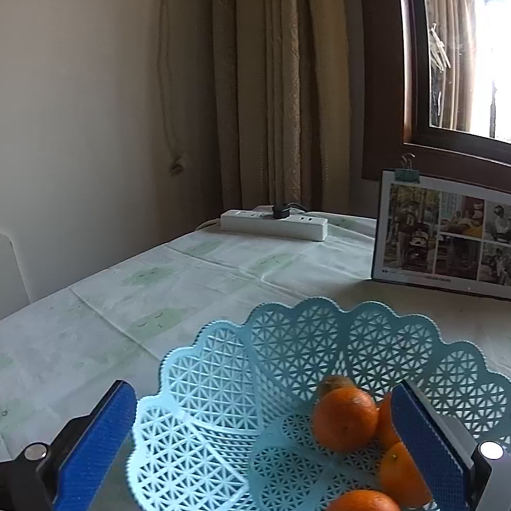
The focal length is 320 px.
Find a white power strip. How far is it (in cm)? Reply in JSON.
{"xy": [275, 223], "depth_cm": 54.1}
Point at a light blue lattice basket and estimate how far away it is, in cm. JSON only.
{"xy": [211, 386], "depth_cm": 20.4}
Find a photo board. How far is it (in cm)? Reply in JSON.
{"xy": [468, 242], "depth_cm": 35.3}
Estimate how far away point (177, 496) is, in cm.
13.2
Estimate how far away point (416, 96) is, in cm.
72.4
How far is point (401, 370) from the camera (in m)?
0.218
